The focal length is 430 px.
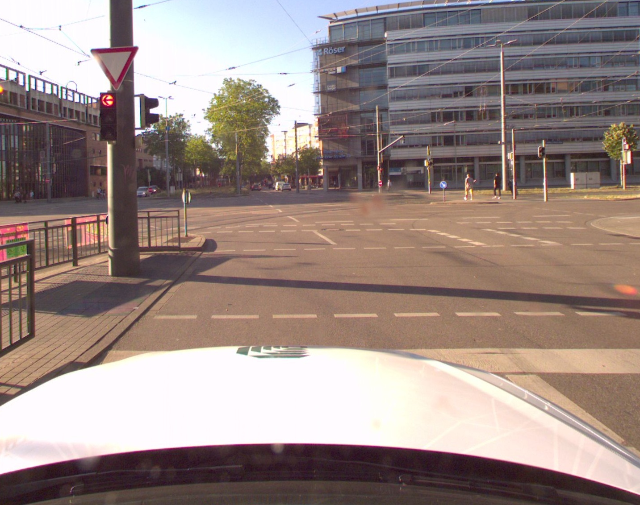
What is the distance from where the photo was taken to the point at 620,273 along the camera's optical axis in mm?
7881

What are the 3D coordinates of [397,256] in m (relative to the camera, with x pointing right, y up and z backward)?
(1.52, -0.04, -9.24)

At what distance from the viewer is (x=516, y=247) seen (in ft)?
34.5

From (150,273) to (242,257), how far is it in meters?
2.07

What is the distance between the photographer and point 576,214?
751 inches

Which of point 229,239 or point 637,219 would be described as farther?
point 637,219

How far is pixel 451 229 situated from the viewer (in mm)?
14206

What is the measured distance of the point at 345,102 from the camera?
202ft

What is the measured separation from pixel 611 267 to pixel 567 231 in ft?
19.1

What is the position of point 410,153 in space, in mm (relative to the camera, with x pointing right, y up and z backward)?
(12120, 13489, -60118)

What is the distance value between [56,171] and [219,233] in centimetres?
6545

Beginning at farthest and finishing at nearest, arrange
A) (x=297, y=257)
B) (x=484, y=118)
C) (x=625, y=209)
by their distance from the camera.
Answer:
(x=484, y=118) → (x=625, y=209) → (x=297, y=257)

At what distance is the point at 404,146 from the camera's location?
198ft

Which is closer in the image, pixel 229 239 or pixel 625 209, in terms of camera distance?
pixel 229 239

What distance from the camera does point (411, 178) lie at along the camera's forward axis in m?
62.9

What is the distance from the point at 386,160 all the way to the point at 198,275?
60774 millimetres

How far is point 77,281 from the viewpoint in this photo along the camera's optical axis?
6.85 m

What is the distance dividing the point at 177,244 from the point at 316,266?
3942 mm

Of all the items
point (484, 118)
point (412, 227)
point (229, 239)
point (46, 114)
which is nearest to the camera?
point (229, 239)

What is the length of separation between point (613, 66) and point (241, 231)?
215 feet

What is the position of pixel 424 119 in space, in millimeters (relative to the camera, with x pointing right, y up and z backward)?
(14039, 17903, -59255)

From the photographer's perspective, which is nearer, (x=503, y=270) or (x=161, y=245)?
(x=503, y=270)

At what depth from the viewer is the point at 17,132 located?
187 feet
